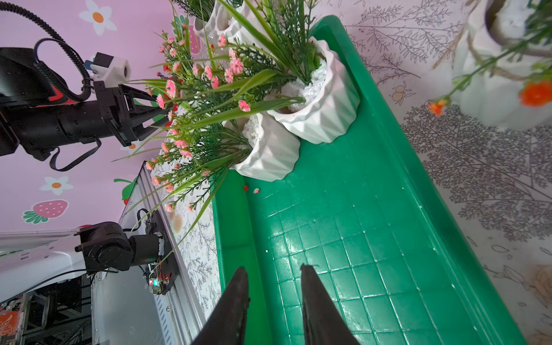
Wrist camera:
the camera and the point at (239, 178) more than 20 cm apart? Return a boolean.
true
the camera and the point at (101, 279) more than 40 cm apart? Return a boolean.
true
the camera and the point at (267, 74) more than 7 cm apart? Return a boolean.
true
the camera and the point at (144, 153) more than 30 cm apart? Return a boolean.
true
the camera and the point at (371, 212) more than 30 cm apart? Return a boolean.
false
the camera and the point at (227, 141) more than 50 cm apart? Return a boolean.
false
